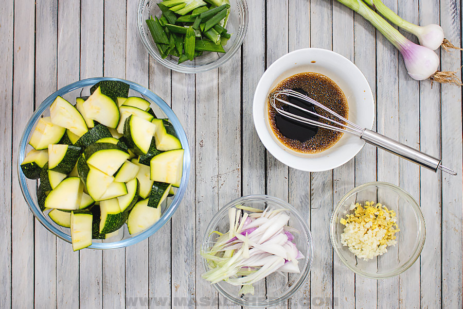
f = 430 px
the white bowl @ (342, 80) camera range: 0.506 meters
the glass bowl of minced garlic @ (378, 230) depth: 0.508 meters
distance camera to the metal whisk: 0.492 meters
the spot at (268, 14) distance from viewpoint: 0.536 meters
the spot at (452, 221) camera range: 0.550 meters
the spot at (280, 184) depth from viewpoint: 0.536 meters
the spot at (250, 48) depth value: 0.533 meters
